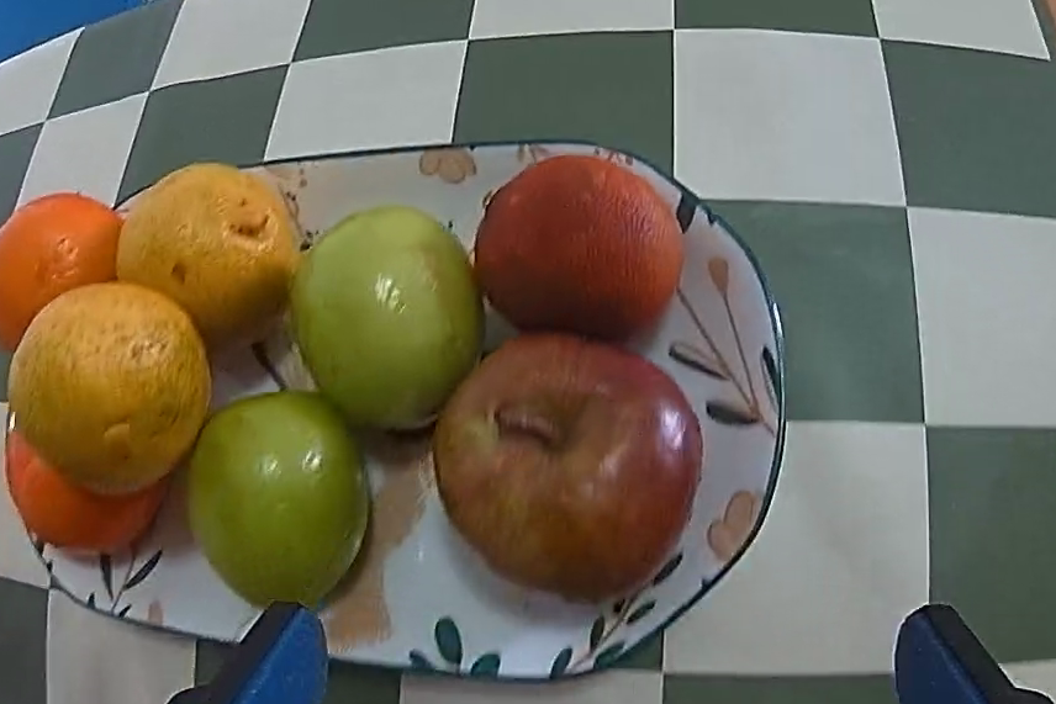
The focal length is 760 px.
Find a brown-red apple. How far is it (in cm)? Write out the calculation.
Location: (569, 460)
Edges: (436, 428), (693, 502)
Apparent size = √((693 - 436)² + (502 - 428)²) = 267 px
Physical size ≈ 6.0 cm
Distance = focal length · physical size / apparent size = 760 · 6.0 / 267 = 17.1 cm
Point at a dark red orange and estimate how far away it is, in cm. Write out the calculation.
Location: (579, 245)
Edges: (476, 233), (682, 258)
Apparent size = √((682 - 476)² + (258 - 233)²) = 208 px
Physical size ≈ 5.2 cm
Distance = focal length · physical size / apparent size = 760 · 5.2 / 208 = 19.0 cm
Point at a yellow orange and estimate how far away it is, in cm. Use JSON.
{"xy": [109, 386], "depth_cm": 15.2}
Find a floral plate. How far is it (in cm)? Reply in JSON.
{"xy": [713, 353], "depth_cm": 21.0}
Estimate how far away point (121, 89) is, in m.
0.286
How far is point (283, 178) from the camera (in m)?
0.231
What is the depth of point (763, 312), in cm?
19.9
